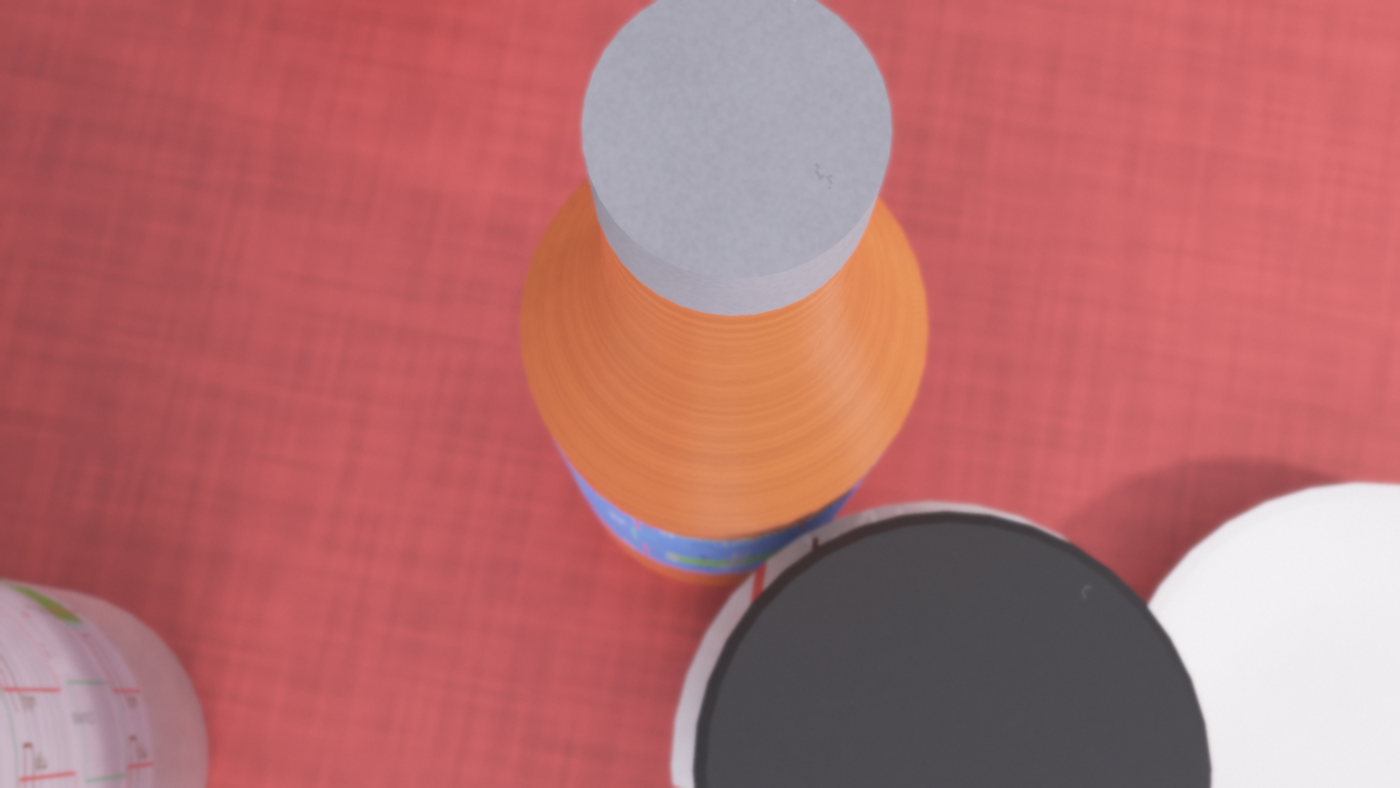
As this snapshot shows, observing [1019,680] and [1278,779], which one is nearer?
[1019,680]

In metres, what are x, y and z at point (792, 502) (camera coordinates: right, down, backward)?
(0.013, 0.015, -0.259)

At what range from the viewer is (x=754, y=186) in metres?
0.175

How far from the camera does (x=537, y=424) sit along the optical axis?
0.405 metres

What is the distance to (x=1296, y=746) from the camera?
0.389 meters

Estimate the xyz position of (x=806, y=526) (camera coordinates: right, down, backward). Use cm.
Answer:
(1.7, 2.2, -29.7)

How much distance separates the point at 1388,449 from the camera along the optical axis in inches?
15.89

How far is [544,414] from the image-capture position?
0.865 ft

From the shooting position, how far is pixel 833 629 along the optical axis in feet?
0.864

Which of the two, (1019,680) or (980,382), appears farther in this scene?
(980,382)

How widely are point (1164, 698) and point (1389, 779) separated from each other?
0.154m

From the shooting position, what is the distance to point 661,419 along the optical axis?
0.238 metres

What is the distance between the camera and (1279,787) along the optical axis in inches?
15.26

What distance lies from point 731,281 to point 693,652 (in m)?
0.232

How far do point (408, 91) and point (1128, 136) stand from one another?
6.49 inches

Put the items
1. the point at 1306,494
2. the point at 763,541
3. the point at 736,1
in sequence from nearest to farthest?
the point at 736,1 < the point at 763,541 < the point at 1306,494
